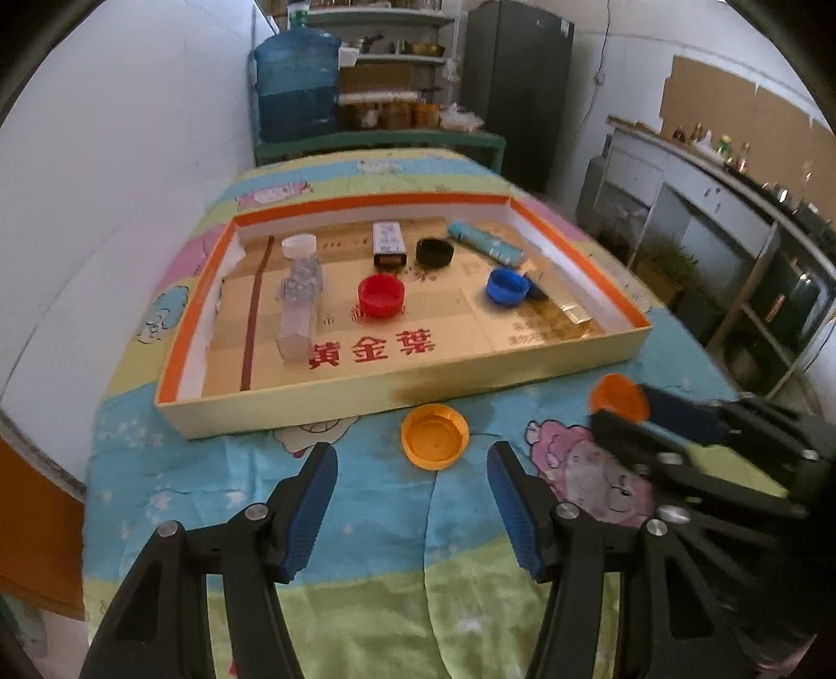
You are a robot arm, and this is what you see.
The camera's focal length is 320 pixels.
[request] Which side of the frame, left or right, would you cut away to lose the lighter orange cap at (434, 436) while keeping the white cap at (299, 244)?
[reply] right
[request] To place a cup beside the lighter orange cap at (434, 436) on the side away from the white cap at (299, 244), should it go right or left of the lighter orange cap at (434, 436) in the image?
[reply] right
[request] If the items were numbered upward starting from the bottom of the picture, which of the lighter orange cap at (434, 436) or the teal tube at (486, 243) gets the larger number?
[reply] the teal tube
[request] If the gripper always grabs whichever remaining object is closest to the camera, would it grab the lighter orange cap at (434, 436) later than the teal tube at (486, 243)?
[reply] no
